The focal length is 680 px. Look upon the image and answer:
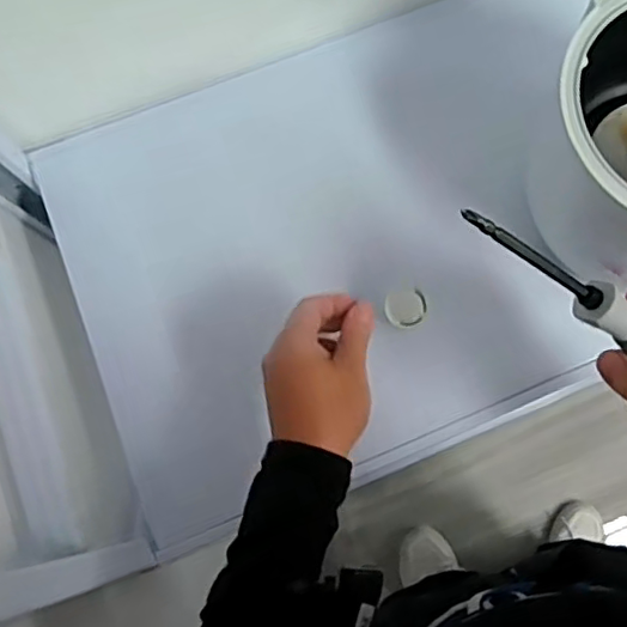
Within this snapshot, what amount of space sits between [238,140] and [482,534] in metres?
1.14

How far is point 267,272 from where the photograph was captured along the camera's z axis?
628mm

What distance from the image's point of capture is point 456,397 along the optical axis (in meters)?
0.60

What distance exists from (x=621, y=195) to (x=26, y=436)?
463 millimetres

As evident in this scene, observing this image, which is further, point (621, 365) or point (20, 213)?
point (20, 213)

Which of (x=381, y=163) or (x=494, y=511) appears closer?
(x=381, y=163)

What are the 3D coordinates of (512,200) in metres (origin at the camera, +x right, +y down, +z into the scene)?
(0.182, -0.102, 0.595)

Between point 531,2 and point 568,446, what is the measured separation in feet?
3.88

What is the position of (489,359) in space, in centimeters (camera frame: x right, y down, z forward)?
(16.0, 4.1, 59.1)

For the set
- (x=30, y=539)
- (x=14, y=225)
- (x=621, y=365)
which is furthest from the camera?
(x=14, y=225)

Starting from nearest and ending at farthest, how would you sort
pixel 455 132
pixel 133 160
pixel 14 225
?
1. pixel 455 132
2. pixel 133 160
3. pixel 14 225

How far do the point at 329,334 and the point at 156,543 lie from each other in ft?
0.80

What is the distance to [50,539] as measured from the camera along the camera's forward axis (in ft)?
1.71

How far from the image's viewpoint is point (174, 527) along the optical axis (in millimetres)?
609

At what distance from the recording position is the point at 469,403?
594 mm

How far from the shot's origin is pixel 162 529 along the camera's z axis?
0.61 meters

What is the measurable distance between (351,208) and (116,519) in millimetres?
390

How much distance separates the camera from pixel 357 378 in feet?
1.62

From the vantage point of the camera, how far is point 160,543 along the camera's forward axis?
1.997ft

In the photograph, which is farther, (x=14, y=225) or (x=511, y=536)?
(x=511, y=536)

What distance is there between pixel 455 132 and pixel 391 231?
0.11m

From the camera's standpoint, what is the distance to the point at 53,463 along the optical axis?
21.36 inches

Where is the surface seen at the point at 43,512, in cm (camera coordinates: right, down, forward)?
(-19.0, 14.4, 52.5)
